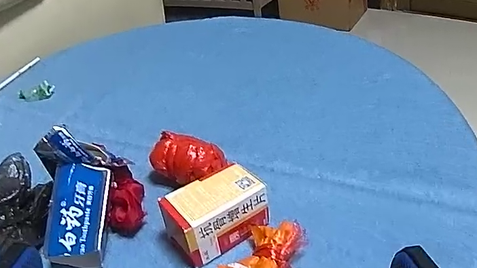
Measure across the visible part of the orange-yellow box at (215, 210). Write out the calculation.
Physical span ≈ 6.4 cm
Opposite edges: (197, 181), (238, 244)
Span in the image = √((238 − 197)² + (244 − 181)²) = 75 px
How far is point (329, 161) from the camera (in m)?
0.42
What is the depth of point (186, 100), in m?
0.58
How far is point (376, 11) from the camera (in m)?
2.40
